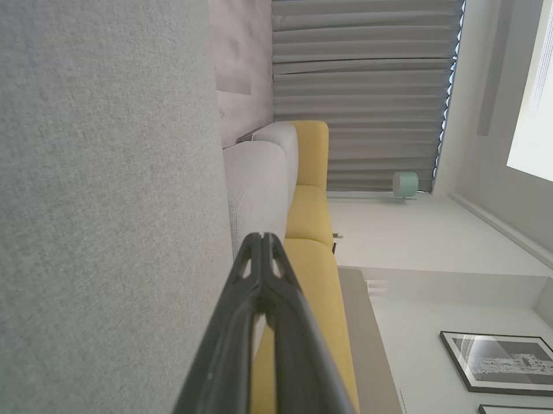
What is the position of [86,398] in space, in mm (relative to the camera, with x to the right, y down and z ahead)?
(-103, 104, 137)

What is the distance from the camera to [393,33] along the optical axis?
3.202 metres

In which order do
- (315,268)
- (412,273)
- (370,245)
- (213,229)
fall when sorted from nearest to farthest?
(213,229)
(315,268)
(412,273)
(370,245)

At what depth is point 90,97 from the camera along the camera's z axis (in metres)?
0.144

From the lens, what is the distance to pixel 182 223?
0.805 ft

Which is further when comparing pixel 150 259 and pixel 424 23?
pixel 424 23

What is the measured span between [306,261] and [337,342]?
1.822 feet

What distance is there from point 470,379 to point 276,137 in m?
1.773

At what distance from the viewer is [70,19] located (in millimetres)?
131

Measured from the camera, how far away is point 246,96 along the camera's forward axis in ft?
6.851

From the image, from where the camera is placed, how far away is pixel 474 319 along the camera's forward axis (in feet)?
6.253

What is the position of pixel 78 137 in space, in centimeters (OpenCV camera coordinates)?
(-9.9, -3.5, 13.5)

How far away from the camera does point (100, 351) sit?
148 millimetres

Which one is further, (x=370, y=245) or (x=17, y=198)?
(x=370, y=245)

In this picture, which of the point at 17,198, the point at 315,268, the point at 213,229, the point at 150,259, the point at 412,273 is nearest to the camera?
the point at 17,198

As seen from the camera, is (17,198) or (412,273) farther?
(412,273)

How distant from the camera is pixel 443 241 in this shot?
241.9 centimetres

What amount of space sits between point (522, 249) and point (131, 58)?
297.5cm

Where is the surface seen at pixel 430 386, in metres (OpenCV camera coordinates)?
(0.804, 0.939, 1.443)

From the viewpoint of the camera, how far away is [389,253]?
87.47 inches

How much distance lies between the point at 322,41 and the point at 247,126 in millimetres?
1842

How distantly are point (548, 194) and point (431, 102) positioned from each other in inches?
64.18

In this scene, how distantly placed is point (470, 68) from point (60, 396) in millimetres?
4112
